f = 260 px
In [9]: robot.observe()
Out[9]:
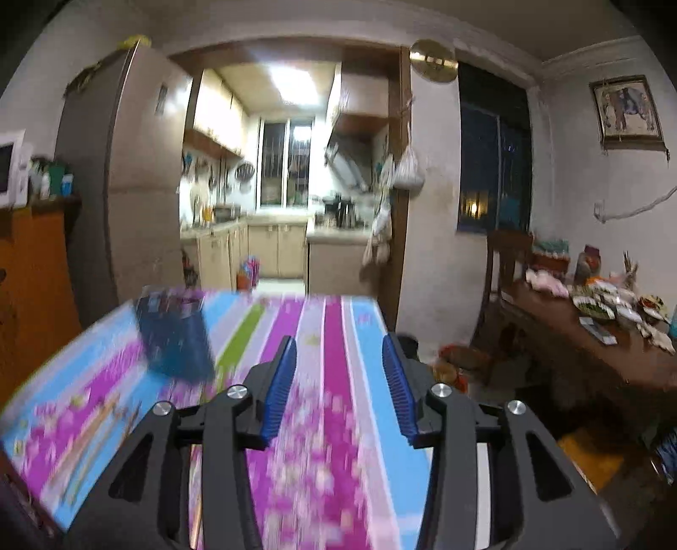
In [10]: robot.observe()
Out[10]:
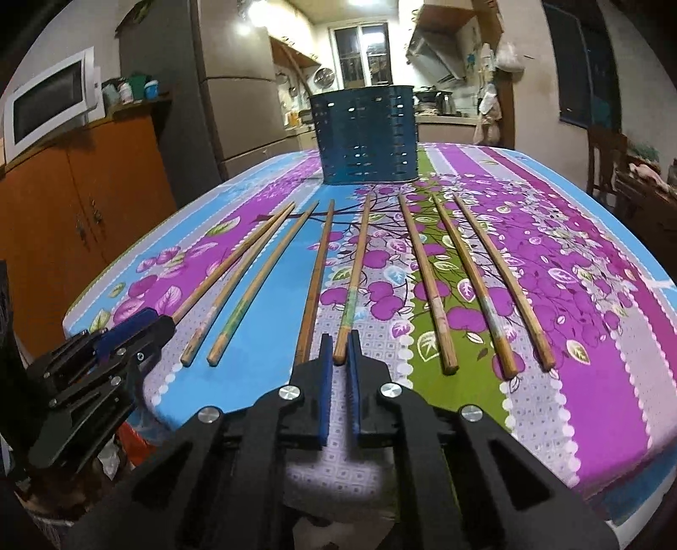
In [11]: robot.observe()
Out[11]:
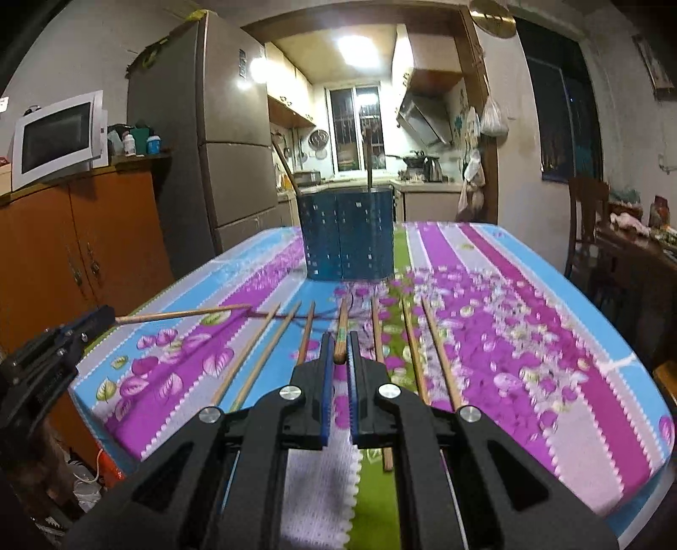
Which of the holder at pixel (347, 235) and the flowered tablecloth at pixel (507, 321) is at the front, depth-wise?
flowered tablecloth
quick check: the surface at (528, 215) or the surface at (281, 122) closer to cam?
surface at (528, 215)
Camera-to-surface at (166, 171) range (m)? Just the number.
0.88
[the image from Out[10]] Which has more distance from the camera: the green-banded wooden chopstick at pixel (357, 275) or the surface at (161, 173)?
surface at (161, 173)
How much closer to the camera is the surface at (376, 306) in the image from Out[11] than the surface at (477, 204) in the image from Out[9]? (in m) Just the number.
1.24
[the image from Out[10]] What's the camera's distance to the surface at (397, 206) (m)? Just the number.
0.28
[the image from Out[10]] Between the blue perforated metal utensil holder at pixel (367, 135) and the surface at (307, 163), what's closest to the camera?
blue perforated metal utensil holder at pixel (367, 135)
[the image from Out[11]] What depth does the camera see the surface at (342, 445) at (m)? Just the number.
0.16
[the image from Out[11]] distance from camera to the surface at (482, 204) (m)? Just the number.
1.41
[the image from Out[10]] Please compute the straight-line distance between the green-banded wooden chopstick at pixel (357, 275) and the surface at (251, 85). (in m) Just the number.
1.20
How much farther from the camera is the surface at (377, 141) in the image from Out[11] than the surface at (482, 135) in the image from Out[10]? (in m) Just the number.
2.08
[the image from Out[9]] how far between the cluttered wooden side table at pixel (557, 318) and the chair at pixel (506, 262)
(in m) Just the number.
1.11
